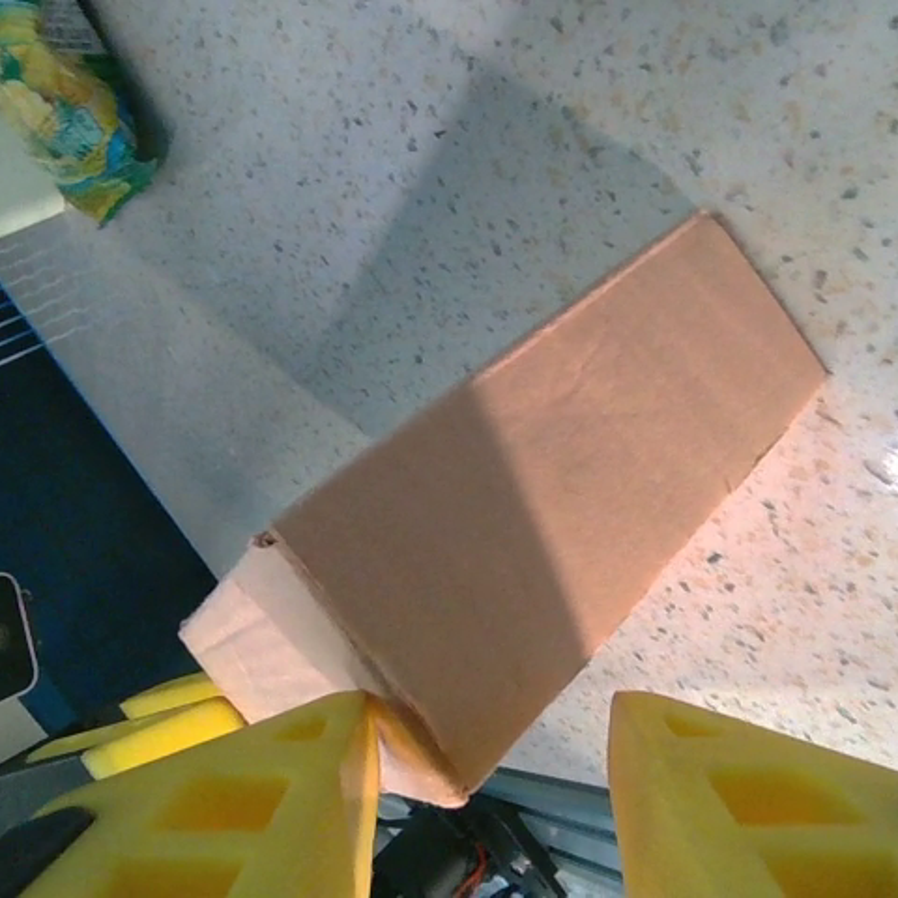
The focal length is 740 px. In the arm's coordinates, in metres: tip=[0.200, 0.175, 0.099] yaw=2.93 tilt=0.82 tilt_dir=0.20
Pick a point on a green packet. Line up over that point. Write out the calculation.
Green packet: at (47, 70)
Going straight down, the gripper lands at: (536, 689)
Gap right in the picture ~ -0.268 m
Gap up in the picture ~ 0.017 m
Picture right, in the arm's axes = (cos(yaw), sin(yaw)) = (cos(2.93), sin(2.93)) = (-0.978, 0.210)
Picture up, in the arm's axes = (-sin(yaw), cos(yaw)) = (-0.210, -0.978)
Move = gap right * picture right + gap up * picture up = -0.268 * (-0.978, 0.210) + 0.017 * (-0.210, -0.978) = (0.259, -0.073) m
Goal = tip + move = (0.200, 0.175) + (0.259, -0.073) = (0.459, 0.102) m
Distance to move = sqrt(0.259**2 + (-0.073)**2) = 0.269 m
Lined up before the move (within 0.02 m)? 0.269 >= 0.02, so no
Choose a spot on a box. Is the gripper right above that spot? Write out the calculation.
Box: at (451, 579)
Going straight down, the gripper lands at: (536, 689)
Gap right in the picture ~ -0.014 m
Gap up in the picture ~ 0.012 m
Picture right, in the arm's axes = (cos(yaw), sin(yaw)) = (cos(2.93), sin(2.93)) = (-0.978, 0.210)
Picture up, in the arm's axes = (-sin(yaw), cos(yaw)) = (-0.210, -0.978)
Move = gap right * picture right + gap up * picture up = -0.014 * (-0.978, 0.210) + 0.012 * (-0.210, -0.978) = (0.011, -0.015) m
Goal = tip + move = (0.200, 0.175) + (0.011, -0.015) = (0.211, 0.160) m
Distance to move = sqrt(0.011**2 + (-0.015)**2) = 0.019 m
Lined up (within 0.02 m)? 0.019 < 0.02, so yes
